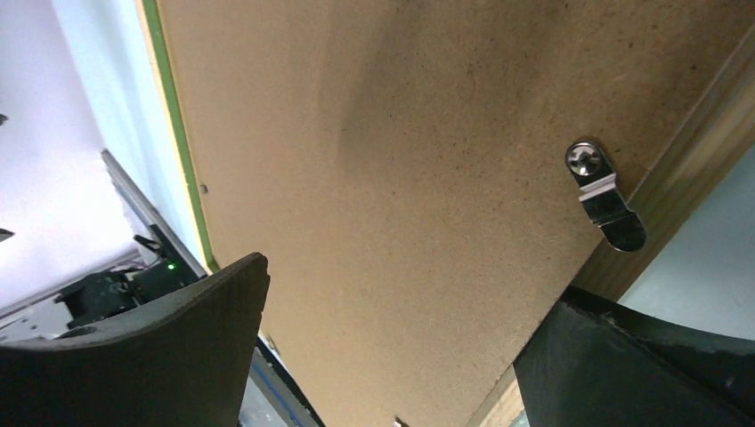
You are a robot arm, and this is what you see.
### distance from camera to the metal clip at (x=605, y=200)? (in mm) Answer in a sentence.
Seen from the camera, the metal clip at (x=605, y=200) lies at a depth of 87 mm.

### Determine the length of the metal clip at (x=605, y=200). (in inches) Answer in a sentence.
The true length of the metal clip at (x=605, y=200), not its pixel size, is 1.1 in.

